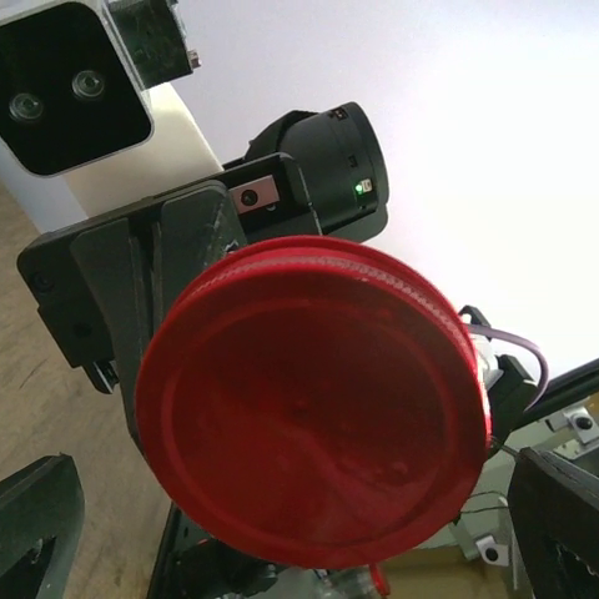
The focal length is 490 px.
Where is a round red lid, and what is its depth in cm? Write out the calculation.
Position in the image: (315, 421)
Edge pixels: (169, 315), (467, 497)
Size in the image = √((467 - 169)² + (497 - 315)²) = 349 px
Real size ≈ 5.9 cm
Distance = focal length · real size / size in the image = 490 · 5.9 / 349 = 8.3 cm
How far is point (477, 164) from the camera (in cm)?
72.6
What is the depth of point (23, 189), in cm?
71.1
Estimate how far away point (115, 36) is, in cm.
13.0
